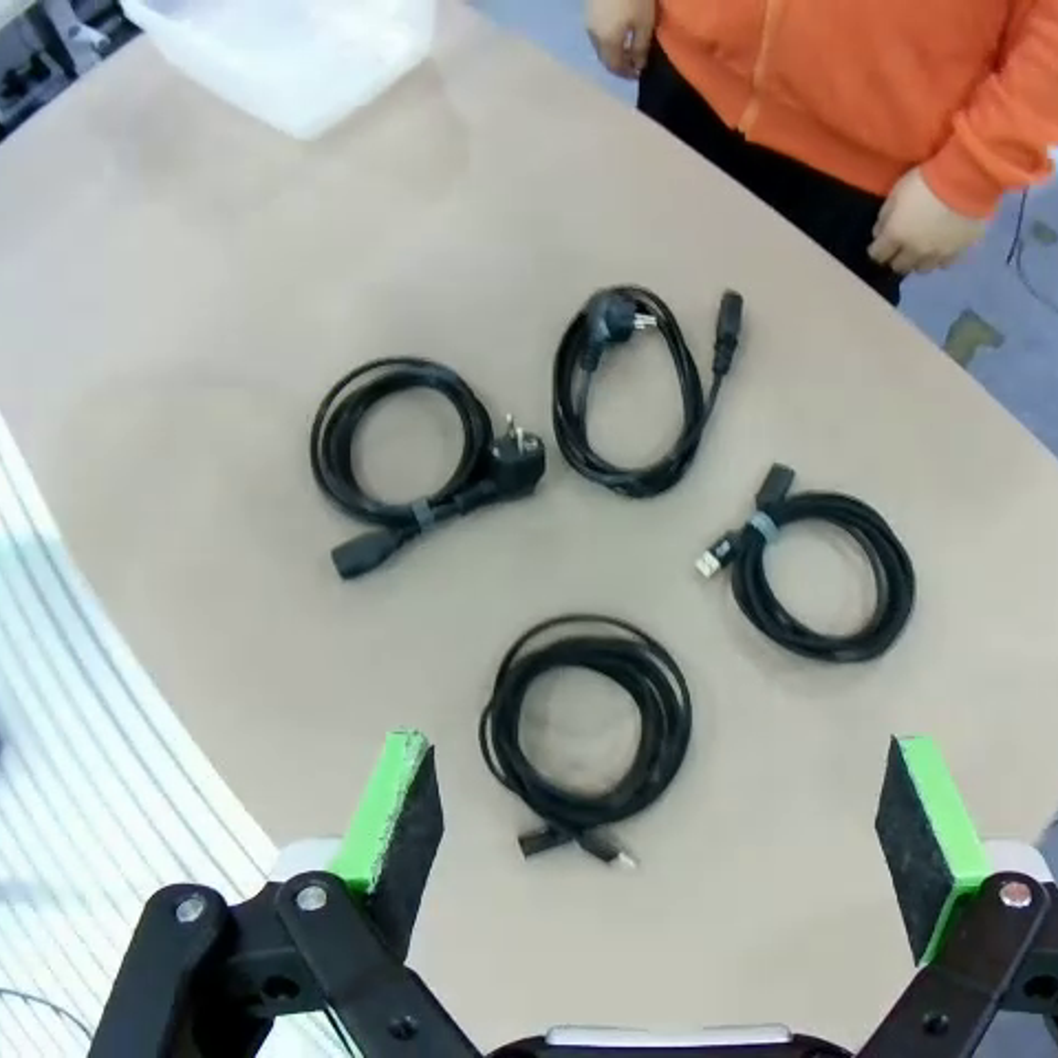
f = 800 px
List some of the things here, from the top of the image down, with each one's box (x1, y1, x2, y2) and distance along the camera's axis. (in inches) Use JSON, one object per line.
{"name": "translucent plastic bin", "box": [121, 0, 436, 139], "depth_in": 20.2}
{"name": "coiled black cable", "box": [553, 287, 743, 498], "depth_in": 21.3}
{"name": "coiled black cable", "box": [309, 357, 547, 580], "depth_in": 19.9}
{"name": "coiled black cable", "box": [697, 465, 915, 663], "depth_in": 20.3}
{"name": "coiled black cable", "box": [478, 615, 692, 866], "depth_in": 19.3}

